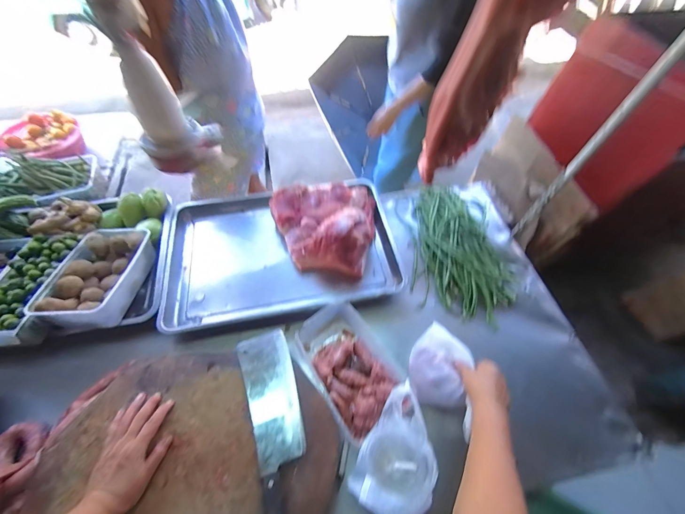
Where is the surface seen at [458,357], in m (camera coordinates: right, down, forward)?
(0.241, 0.209, 0.603)

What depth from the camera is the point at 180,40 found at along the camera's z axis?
74.0 cm

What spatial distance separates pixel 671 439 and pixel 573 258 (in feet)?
2.90

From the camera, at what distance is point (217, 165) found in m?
1.07

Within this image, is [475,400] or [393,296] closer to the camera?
[475,400]

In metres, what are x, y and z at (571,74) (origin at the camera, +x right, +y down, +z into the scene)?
(0.979, -0.780, 1.241)

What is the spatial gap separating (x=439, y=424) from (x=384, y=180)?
106.4 cm

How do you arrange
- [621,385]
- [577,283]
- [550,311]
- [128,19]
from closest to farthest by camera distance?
[128,19]
[550,311]
[621,385]
[577,283]

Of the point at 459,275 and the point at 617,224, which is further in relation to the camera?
the point at 617,224

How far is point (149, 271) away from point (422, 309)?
2.299ft

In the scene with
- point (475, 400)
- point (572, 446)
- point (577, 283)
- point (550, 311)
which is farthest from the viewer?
point (577, 283)

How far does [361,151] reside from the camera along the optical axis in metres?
1.81

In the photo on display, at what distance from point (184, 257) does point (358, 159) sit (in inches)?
52.40

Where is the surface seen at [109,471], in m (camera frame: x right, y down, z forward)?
(-0.350, 0.322, 0.435)

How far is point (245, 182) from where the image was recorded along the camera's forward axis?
124.8cm

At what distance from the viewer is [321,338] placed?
0.70 metres

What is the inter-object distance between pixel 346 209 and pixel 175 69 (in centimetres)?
59.3

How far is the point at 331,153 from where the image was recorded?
6.922ft

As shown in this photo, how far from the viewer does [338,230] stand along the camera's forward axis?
0.70m

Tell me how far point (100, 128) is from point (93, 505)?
4.141 feet

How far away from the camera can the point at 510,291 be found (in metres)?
0.72

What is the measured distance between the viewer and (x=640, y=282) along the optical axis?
1.39 m

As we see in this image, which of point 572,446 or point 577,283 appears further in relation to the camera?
point 577,283
